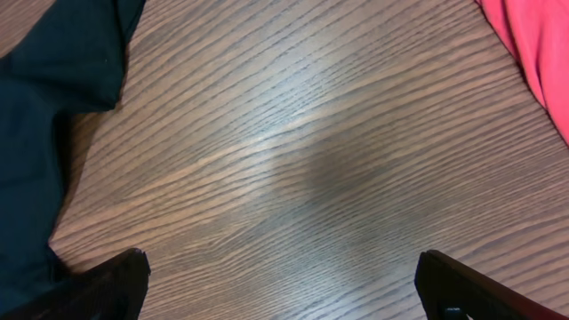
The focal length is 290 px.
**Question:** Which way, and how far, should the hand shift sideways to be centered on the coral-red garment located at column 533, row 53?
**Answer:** For the coral-red garment located at column 533, row 53: 0.190 m right.

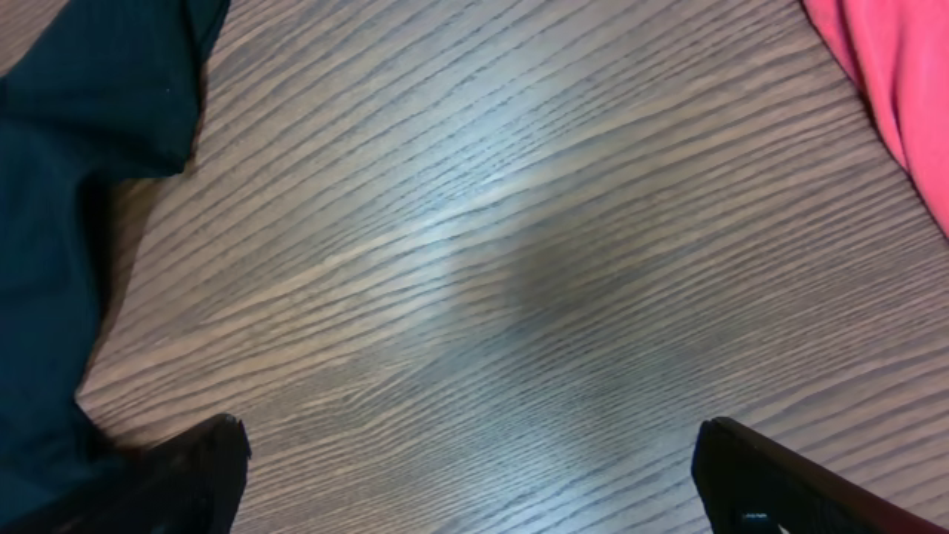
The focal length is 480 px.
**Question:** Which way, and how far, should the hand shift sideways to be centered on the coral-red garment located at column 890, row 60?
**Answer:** For the coral-red garment located at column 890, row 60: 0.186 m right.

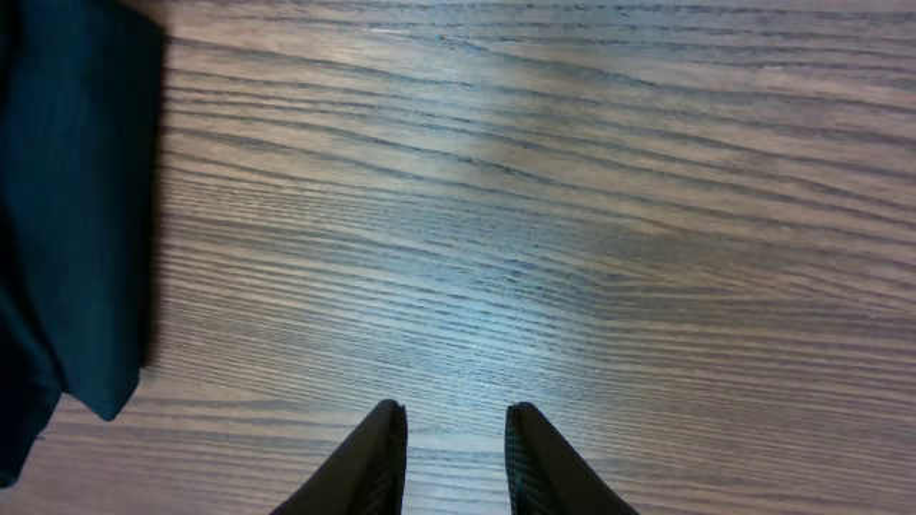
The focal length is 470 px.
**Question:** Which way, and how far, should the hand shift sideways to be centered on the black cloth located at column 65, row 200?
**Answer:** For the black cloth located at column 65, row 200: 0.141 m left.

